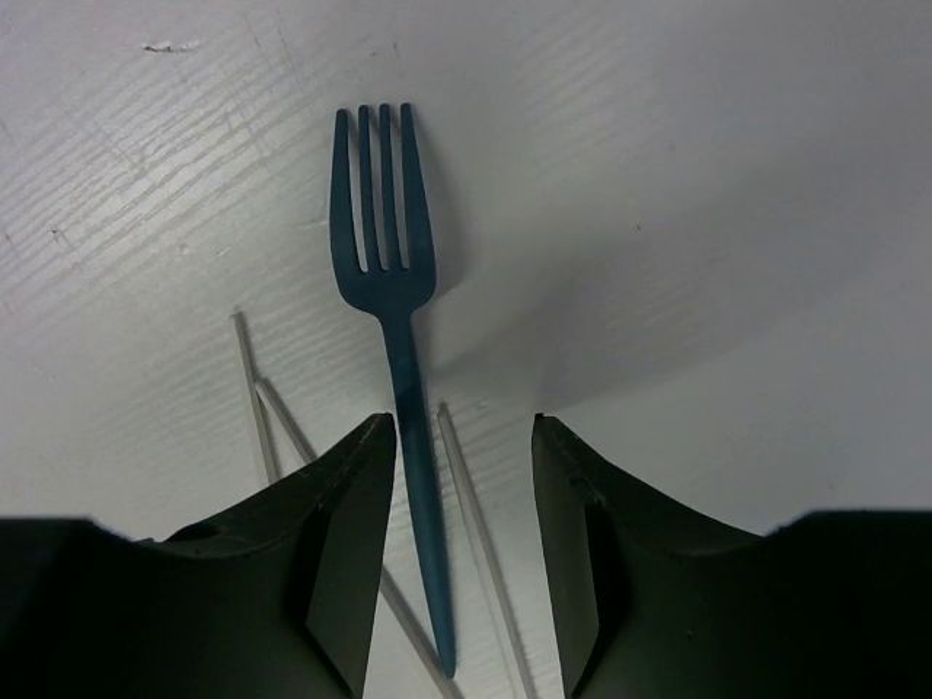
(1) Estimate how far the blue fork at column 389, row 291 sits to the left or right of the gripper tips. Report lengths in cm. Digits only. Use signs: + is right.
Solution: -1.8
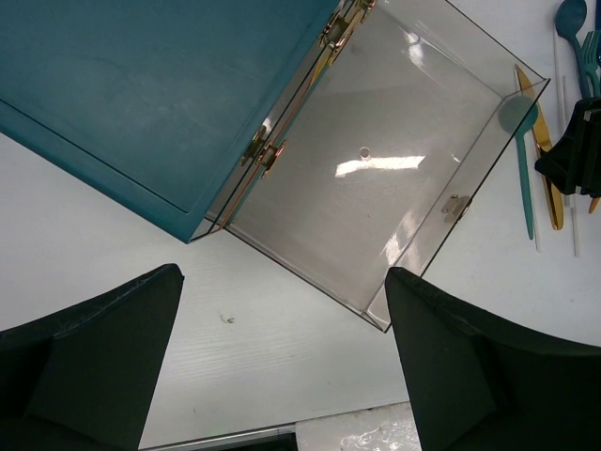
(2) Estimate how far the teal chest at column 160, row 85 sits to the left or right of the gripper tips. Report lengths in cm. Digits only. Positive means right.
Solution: -6.8
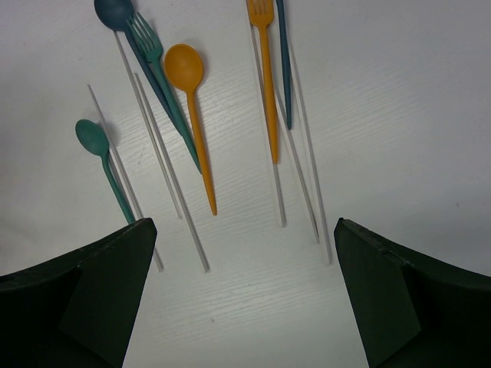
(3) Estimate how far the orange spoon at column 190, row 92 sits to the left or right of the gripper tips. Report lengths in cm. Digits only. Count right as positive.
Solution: -5.5
